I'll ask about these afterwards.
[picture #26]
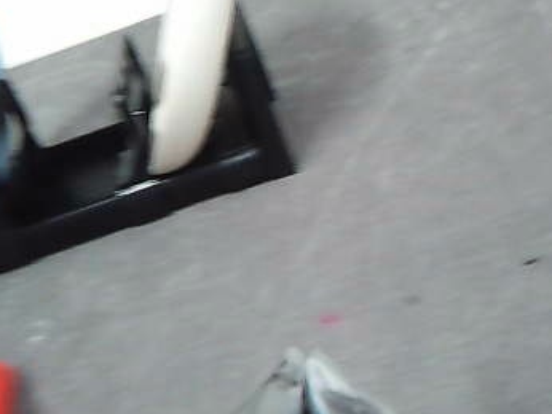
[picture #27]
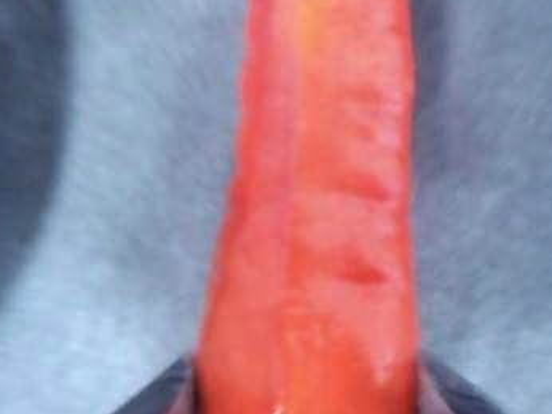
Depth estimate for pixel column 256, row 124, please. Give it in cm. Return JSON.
{"result_cm": 12.0}
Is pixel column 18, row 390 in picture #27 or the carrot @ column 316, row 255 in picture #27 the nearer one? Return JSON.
{"result": "carrot @ column 316, row 255 in picture #27"}
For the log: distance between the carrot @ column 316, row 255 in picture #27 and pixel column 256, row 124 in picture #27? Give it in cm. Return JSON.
{"result_cm": 2.5}
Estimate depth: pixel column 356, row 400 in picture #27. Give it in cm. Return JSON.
{"result_cm": 11.0}
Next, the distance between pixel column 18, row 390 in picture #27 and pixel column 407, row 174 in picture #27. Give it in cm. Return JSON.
{"result_cm": 9.6}
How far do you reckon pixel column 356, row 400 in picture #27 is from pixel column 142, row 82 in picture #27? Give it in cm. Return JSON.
{"result_cm": 7.5}
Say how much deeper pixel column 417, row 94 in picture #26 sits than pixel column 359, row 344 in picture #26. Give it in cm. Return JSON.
{"result_cm": 15.6}
